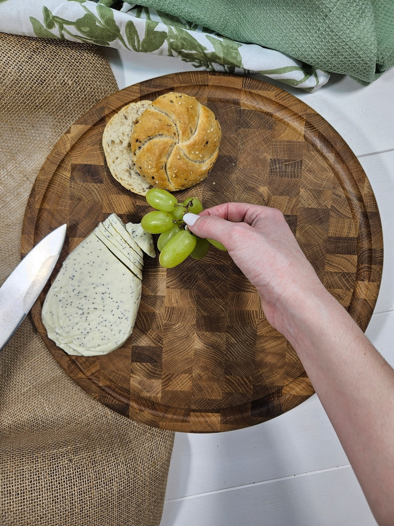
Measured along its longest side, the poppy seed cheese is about six inches.
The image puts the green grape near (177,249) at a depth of seventeen inches.
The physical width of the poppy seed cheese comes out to four inches.
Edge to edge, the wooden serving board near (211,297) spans fifteen inches.
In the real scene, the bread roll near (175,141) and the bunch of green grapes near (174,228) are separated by three inches, point to point.
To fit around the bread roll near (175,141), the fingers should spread four inches.
